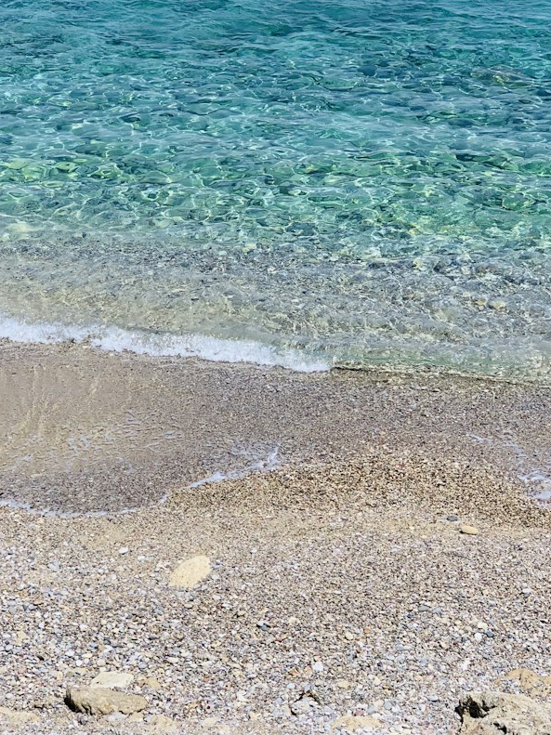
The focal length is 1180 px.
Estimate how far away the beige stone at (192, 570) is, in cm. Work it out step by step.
Endpoints: (170, 586), (207, 557)
Actual size ~ 34.5 cm
Size in pixels = sqrt((207 - 170)**2 + (586 - 557)**2) = 47 px
Distance from the camera = focal length * actual size / size in pixels = 1180 * 34.5 / 47 = 866.2 cm
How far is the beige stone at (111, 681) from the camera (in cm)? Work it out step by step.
Endpoints: (91, 680), (134, 680)
Actual size ~ 26.8 cm
Size in pixels = 134 - 91 = 43 px
Distance from the camera = focal length * actual size / size in pixels = 1180 * 26.8 / 43 = 735.4 cm
